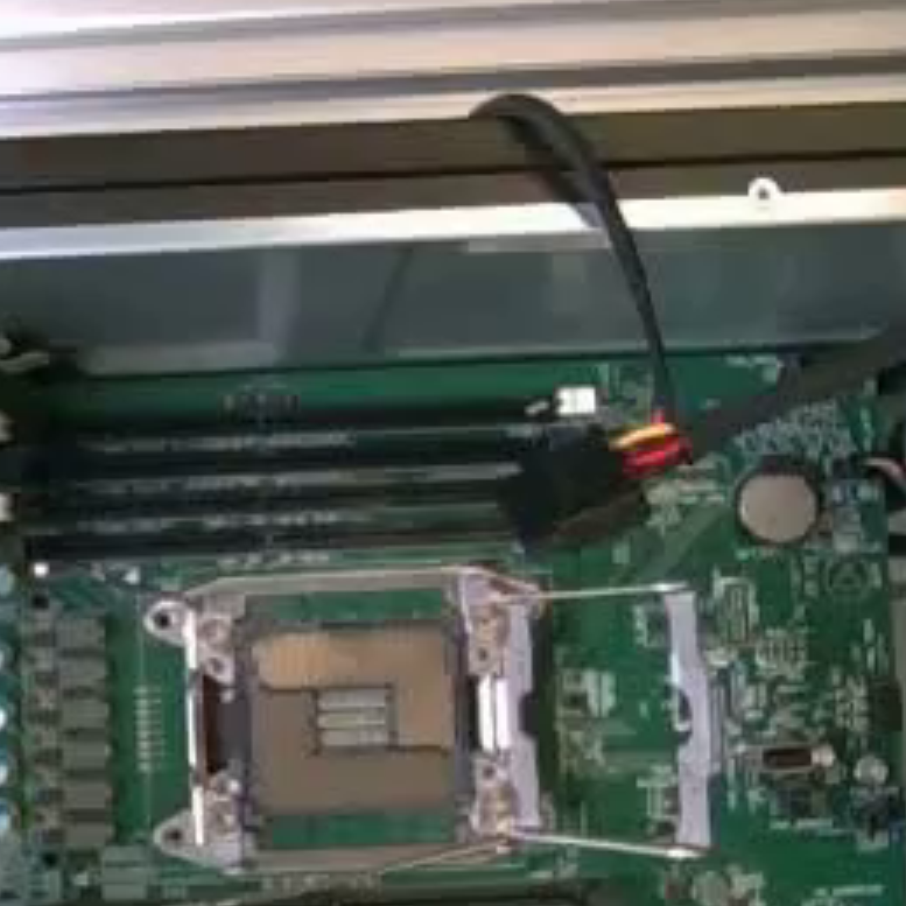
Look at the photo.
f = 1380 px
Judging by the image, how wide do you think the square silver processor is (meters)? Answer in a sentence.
My estimate is 0.09 m.
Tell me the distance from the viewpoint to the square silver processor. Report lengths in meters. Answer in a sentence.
I'd say 0.36 m.
